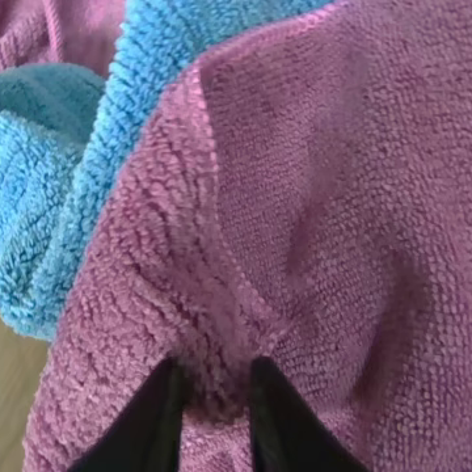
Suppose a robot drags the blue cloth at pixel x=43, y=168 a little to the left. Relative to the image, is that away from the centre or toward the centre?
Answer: Away from the centre
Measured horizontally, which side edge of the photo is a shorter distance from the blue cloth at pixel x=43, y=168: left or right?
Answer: Left
